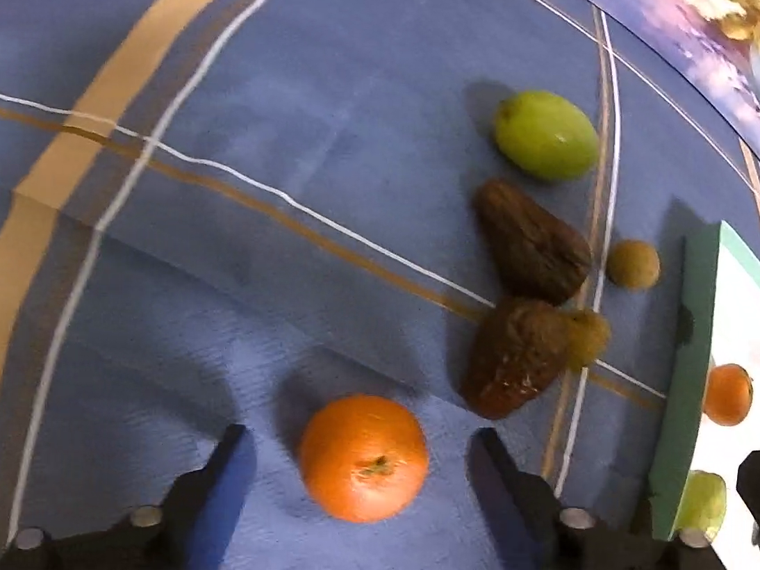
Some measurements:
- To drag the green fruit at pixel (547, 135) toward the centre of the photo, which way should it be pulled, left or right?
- left
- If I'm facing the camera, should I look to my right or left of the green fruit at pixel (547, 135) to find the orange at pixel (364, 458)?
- right
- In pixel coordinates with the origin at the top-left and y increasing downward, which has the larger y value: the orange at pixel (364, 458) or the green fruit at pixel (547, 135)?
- the orange
